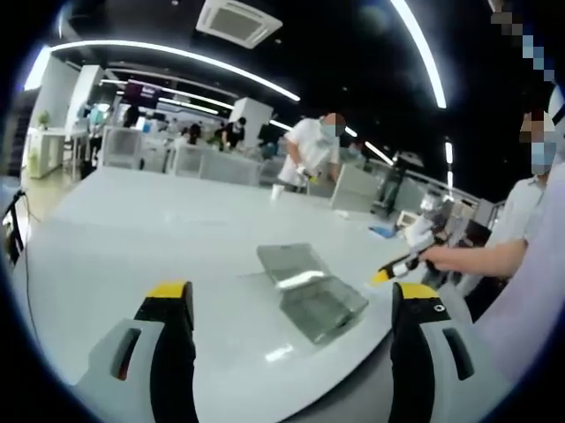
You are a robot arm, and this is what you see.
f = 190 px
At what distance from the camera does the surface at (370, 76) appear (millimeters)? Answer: Around 2491 mm.
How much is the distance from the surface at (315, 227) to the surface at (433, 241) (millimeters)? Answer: Around 603 mm.
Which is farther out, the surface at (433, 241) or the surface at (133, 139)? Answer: The surface at (133, 139).
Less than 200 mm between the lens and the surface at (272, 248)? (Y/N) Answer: N.
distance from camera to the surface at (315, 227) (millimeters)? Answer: Around 902 mm.
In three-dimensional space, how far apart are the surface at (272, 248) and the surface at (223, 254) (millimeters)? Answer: Around 139 mm.
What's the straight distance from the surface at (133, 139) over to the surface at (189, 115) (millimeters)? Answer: Around 4388 mm.
